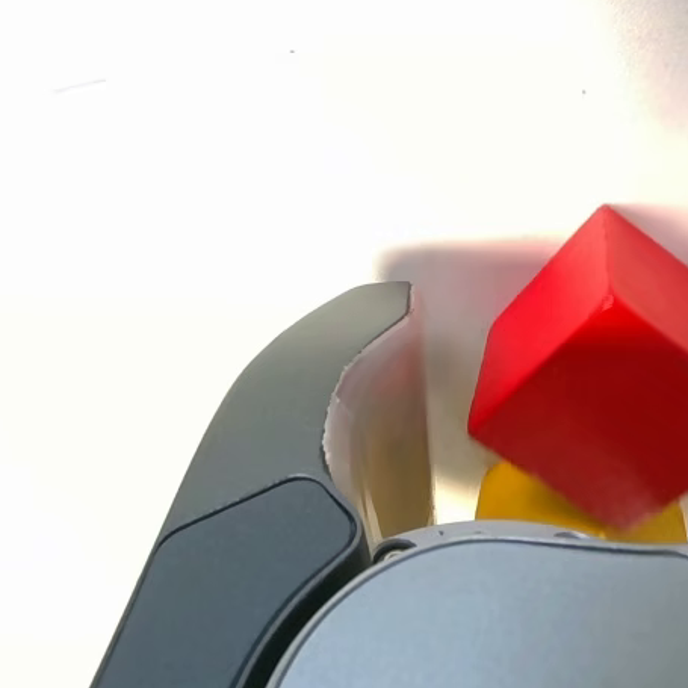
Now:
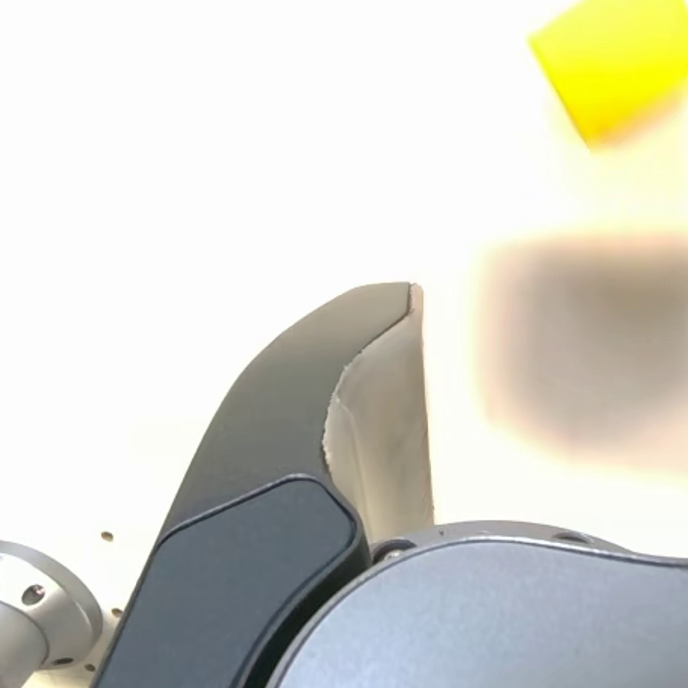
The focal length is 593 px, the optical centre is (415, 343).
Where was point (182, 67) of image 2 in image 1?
[132, 458]
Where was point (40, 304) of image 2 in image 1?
[53, 591]
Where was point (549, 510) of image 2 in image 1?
out of view
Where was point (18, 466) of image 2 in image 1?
[67, 680]
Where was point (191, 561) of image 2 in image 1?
on the gripper
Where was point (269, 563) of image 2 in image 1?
on the gripper
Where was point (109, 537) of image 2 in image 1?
out of view
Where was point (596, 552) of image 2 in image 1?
on the gripper
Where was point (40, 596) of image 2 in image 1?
out of view
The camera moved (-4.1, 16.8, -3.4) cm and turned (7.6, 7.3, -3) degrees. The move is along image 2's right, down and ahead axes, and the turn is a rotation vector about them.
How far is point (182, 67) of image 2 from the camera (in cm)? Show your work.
Match in image 1: (132, 458)
Lens distortion: small
Without the rotation = (132, 458) rotated by (-7.6, -7.3, 3) degrees = (11, 536)
Parallax in y = 536 - 67 = 469 px
Pixels from centre = 536 - 343 = 193 px
Depth = (focal length * move down - pixels from centre * move ahead) / parallax = (593 * 16.8 - 193 * (-3.4)) / 469 = (9962.4 - (-656.2)) / 469 = 10618.6 / 469 = 22.6 cm
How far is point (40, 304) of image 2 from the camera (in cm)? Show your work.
Match in image 1: (53, 591)
Lens distortion: small
Without the rotation = (53, 591) rotated by (-7.6, -7.3, 3) degrees = (-109, 695)
Parallax in y = 695 - 304 = 391 px
Pixels from centre = 695 - 343 = 352 px
Depth = (focal length * move down - pixels from centre * move ahead) / parallax = (593 * 16.8 - 352 * (-3.4)) / 391 = (9962.4 - (-1196.8)) / 391 = 11159.2 / 391 = 28.5 cm
